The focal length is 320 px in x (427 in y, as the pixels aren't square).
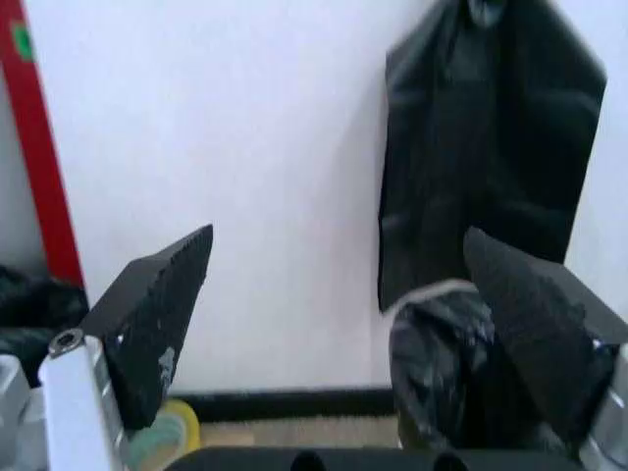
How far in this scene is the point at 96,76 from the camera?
43.2 cm

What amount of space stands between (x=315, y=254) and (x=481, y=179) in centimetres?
25.5

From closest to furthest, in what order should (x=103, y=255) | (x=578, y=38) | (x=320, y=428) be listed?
(x=578, y=38) < (x=103, y=255) < (x=320, y=428)

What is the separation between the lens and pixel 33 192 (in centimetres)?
62.0

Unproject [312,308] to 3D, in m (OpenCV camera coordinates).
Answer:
(0.002, 0.088, 0.524)

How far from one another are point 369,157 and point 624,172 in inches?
15.10

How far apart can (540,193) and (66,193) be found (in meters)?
0.681

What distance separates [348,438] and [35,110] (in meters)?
0.729

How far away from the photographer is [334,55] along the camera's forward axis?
1.418 ft

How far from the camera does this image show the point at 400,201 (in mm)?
444

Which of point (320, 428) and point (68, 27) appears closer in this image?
point (68, 27)

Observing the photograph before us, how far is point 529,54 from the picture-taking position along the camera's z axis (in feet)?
1.316

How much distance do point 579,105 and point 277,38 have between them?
1.292 feet

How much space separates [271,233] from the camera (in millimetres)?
492

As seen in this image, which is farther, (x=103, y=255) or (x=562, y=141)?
(x=103, y=255)

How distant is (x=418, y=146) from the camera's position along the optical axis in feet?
1.407

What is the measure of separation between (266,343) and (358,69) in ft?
1.169

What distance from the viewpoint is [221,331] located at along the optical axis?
20.98 inches

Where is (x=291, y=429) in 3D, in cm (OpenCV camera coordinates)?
(-3.7, 27.1, 59.8)

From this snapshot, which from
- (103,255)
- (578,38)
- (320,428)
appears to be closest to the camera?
(578,38)

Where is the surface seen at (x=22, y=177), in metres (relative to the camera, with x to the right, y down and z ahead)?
(-0.566, -0.089, 0.617)

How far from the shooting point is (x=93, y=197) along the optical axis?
0.471m
